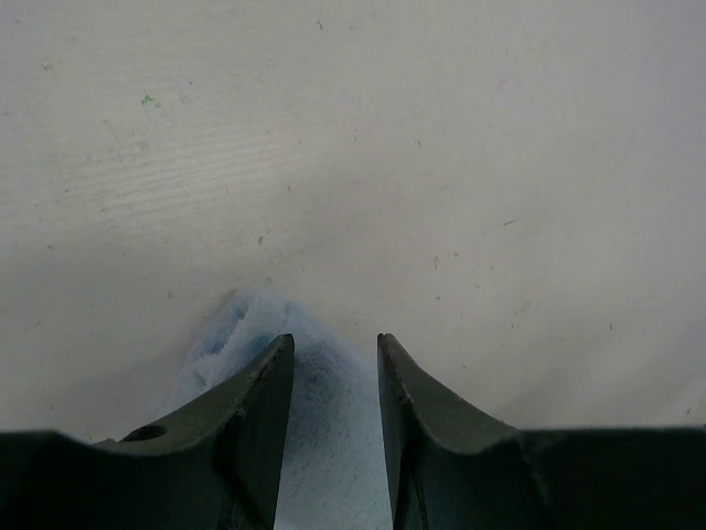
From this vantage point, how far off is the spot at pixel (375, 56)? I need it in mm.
215 millimetres
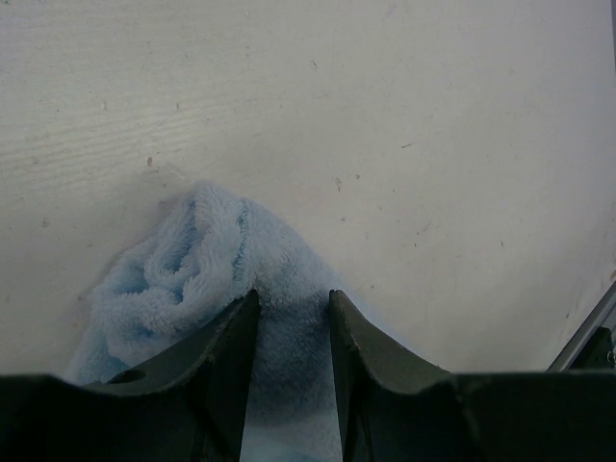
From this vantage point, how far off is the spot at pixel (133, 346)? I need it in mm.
140 millimetres
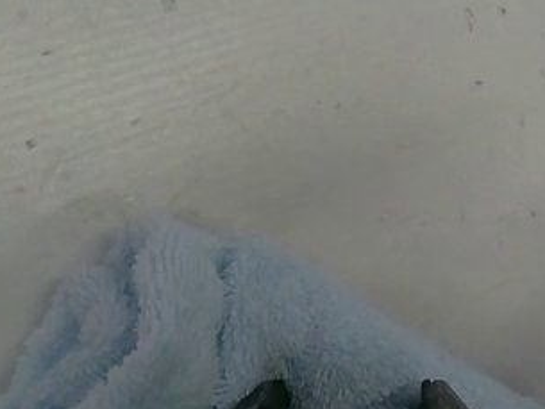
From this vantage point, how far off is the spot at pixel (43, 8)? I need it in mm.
169 millimetres
